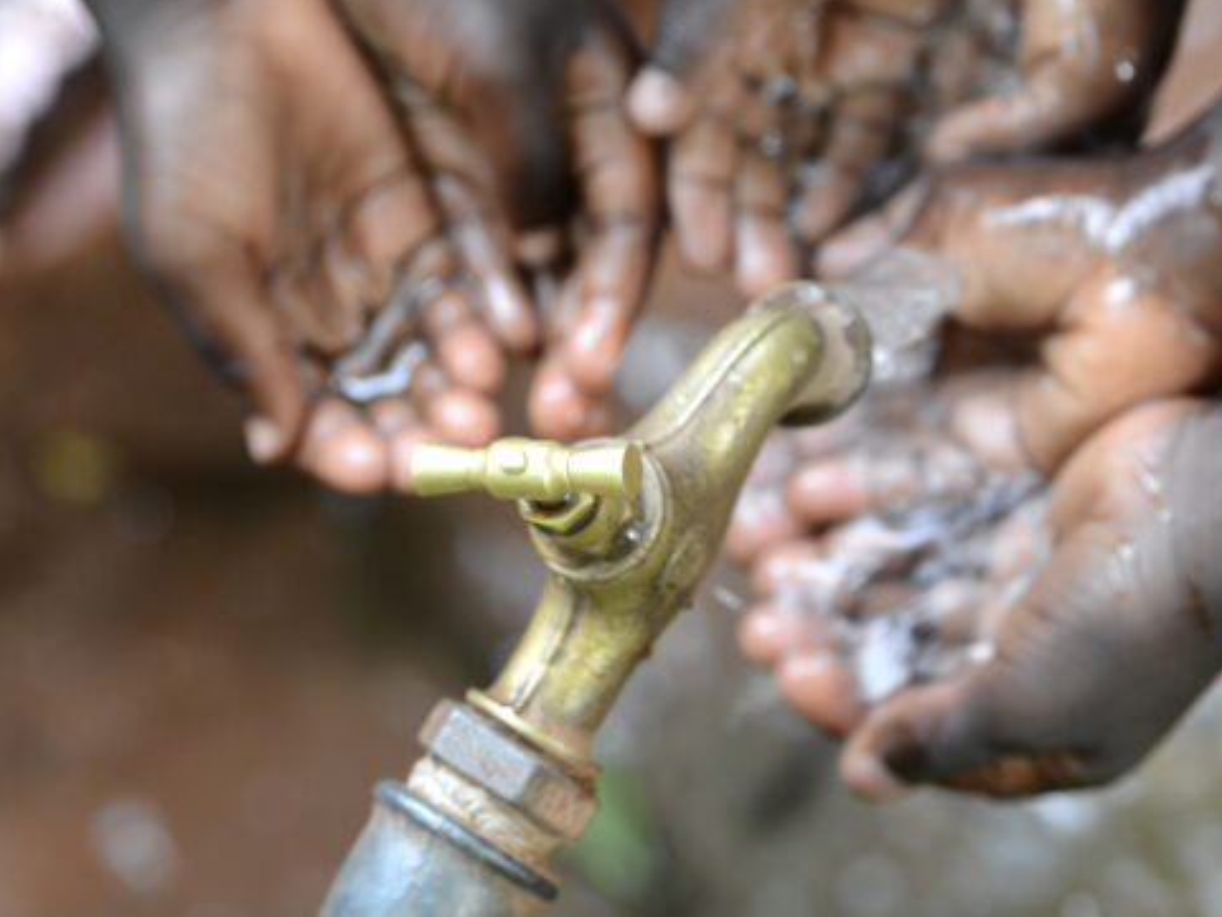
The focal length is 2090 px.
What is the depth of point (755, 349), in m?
0.43
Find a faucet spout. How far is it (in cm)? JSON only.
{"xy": [677, 504], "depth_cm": 40.0}
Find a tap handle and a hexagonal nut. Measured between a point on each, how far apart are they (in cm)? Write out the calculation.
Tap handle: pixel (532, 468), depth ≈ 35.5 cm
Hexagonal nut: pixel (506, 768), depth ≈ 37.9 cm
Offset in the image plane ≈ 5.6 cm
Depth offset = 37.9 − 35.5 = 2.4 cm
Straight-line distance = √(offset in the image plane² + depth offset²) = √(5.6² + 2.4²) = 6.1 cm
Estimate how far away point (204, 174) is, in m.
0.53
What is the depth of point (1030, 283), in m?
0.52
